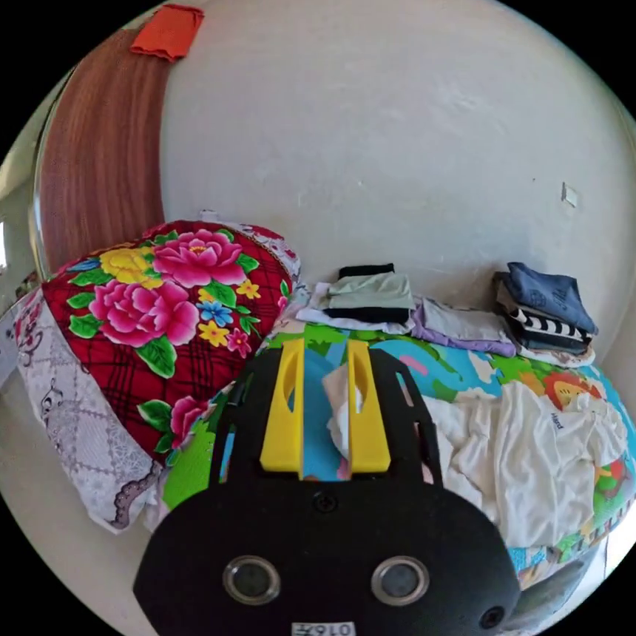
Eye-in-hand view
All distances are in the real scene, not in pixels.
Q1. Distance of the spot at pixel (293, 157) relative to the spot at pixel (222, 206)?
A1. about 48.3 cm

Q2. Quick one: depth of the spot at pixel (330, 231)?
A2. about 102.9 cm

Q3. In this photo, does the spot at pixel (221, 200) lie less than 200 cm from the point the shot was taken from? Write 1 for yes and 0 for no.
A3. 1

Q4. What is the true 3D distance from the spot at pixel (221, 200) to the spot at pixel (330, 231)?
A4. about 66.9 cm

